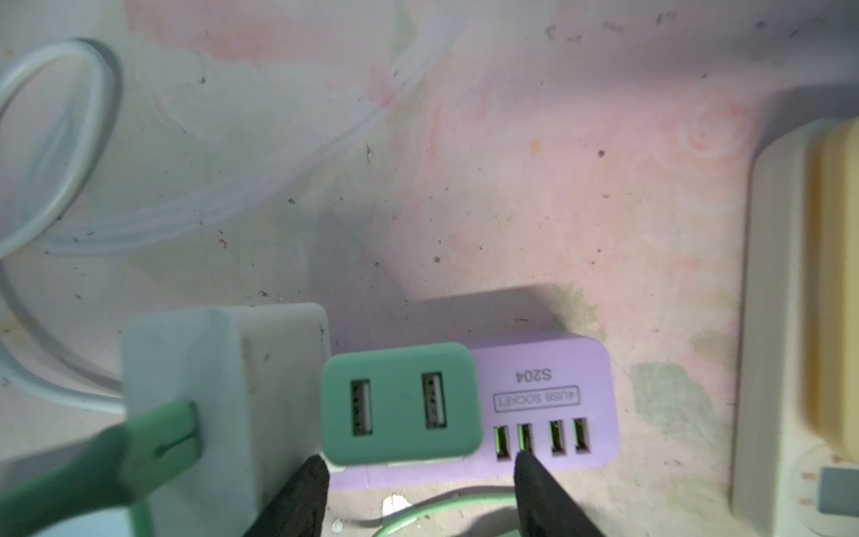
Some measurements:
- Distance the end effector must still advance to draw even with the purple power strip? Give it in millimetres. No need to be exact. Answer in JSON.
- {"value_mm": 30}
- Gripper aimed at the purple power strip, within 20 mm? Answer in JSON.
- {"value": false}
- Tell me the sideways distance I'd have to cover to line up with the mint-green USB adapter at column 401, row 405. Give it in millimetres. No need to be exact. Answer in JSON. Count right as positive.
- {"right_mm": -5}
